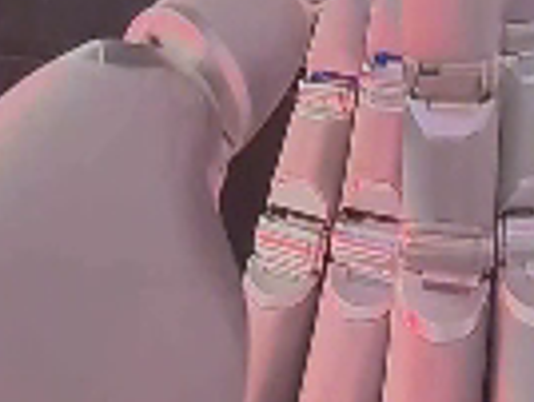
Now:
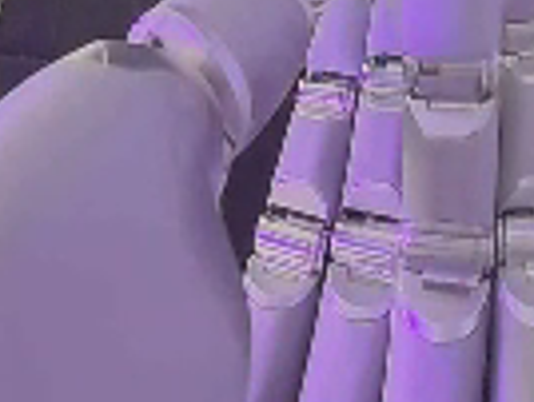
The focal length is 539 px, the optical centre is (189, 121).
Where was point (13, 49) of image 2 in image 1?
[3, 48]
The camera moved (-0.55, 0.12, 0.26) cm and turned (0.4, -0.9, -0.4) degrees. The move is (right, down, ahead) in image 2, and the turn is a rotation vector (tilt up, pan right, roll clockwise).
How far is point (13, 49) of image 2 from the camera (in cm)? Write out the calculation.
In image 1: (3, 48)
Lens distortion: too large to triangulate
Depth by eye ≈ 109.8 cm
